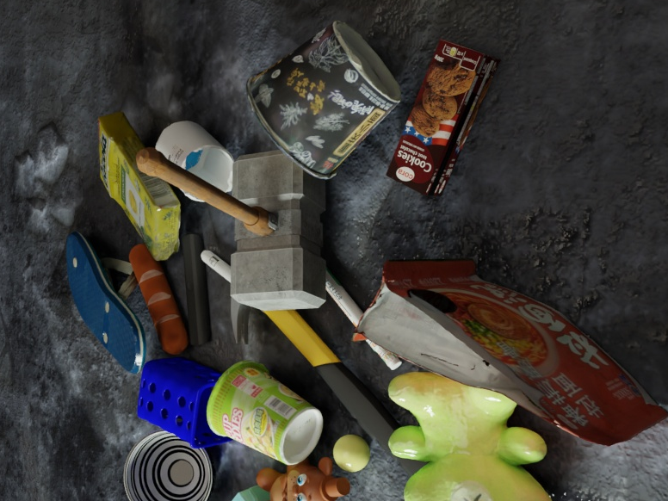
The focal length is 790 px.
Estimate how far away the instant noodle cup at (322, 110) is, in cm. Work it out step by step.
Opposite edges: (273, 142), (383, 62)
Actual size ≈ 14.0 cm
Size in pixels = √((383 - 273)² + (142 - 62)²) = 136 px
Distance = focal length × actual size / size in pixels = 790 × 14.0 / 136 = 81.3 cm
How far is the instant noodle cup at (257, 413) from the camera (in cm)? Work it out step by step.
Opposite edges: (213, 388), (321, 434)
Actual size ≈ 13.6 cm
Size in pixels = √((321 - 213)² + (434 - 388)²) = 117 px
Distance = focal length × actual size / size in pixels = 790 × 13.6 / 117 = 91.8 cm
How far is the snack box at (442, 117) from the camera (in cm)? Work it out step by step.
Opposite edges: (469, 48), (413, 189)
Actual size ≈ 14.9 cm
Size in pixels = √((469 - 413)² + (189 - 48)²) = 152 px
Distance = focal length × actual size / size in pixels = 790 × 14.9 / 152 = 77.4 cm
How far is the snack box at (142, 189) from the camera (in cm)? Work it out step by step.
Opposite edges: (98, 120), (179, 246)
Actual size ≈ 20.3 cm
Size in pixels = √((179 - 98)² + (246 - 120)²) = 150 px
Distance = focal length × actual size / size in pixels = 790 × 20.3 / 150 = 106.9 cm
